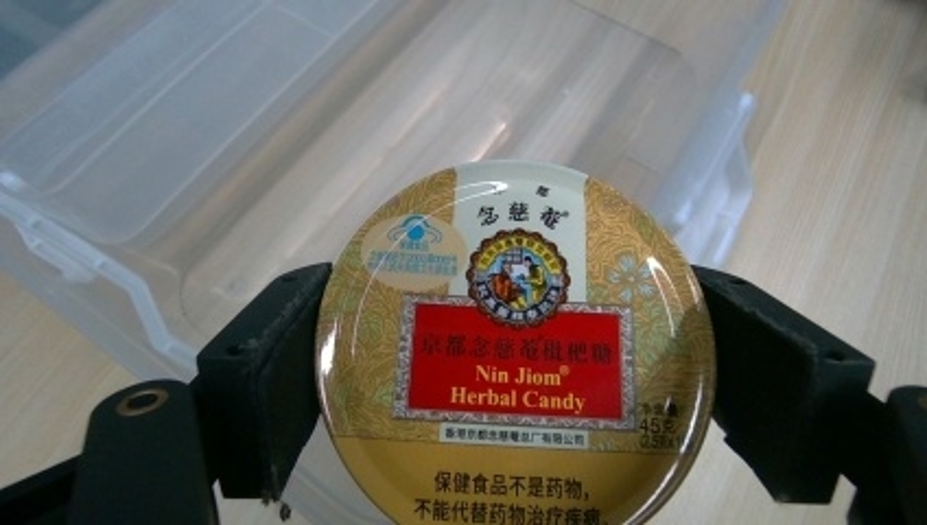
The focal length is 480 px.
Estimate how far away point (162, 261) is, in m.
0.249
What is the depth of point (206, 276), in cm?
24.6
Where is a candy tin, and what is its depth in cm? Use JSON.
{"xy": [517, 340], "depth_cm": 7.7}
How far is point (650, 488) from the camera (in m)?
0.073
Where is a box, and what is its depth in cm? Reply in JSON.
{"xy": [219, 125], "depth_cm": 28.1}
